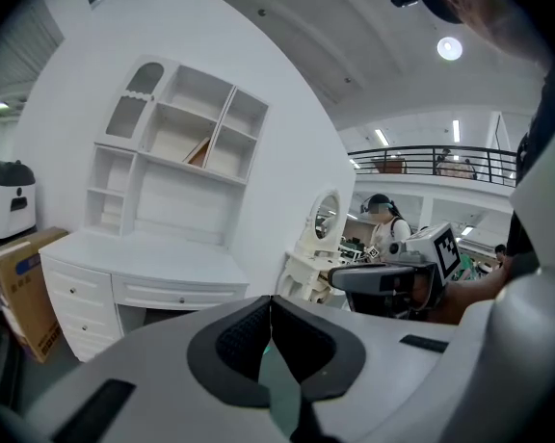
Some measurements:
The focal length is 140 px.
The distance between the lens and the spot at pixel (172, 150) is 844 millimetres.
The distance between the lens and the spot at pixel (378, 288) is 141 millimetres.
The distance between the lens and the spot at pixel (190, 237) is 1026 millimetres.
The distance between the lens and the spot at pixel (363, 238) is 5511 millimetres.
